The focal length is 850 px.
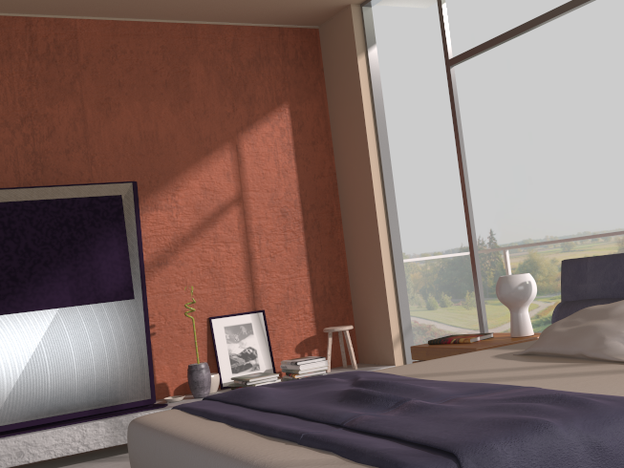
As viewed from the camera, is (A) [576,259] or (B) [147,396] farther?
(B) [147,396]

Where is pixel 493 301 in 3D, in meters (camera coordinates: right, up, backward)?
(4.96, -1.84, -22.96)

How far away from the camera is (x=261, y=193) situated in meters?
6.87

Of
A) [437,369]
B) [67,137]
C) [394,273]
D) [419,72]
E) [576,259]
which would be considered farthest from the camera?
[419,72]

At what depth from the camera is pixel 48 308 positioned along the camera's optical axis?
18.5 ft

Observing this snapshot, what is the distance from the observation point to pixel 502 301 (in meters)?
4.58

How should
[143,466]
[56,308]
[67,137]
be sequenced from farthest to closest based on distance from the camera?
[67,137]
[56,308]
[143,466]

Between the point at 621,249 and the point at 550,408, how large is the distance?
70.3ft

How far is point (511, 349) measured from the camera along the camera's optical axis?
13.2 ft

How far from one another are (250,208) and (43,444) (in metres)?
2.39

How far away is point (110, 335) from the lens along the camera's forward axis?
5782 mm

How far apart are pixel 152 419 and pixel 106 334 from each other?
2662 millimetres

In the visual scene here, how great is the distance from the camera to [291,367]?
6.38 metres

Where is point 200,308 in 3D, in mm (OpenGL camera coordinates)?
(-854, -574, -6549)

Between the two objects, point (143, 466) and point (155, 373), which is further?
point (155, 373)

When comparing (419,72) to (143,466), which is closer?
(143,466)

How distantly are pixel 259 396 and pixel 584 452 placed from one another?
1429 mm

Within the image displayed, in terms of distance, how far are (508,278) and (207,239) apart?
9.22 ft

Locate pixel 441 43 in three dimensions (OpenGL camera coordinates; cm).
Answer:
(360, 532, -2346)

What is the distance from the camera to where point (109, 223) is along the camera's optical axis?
590cm

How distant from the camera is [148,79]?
6551 millimetres

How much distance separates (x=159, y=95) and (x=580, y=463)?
204 inches

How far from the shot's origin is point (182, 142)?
261 inches
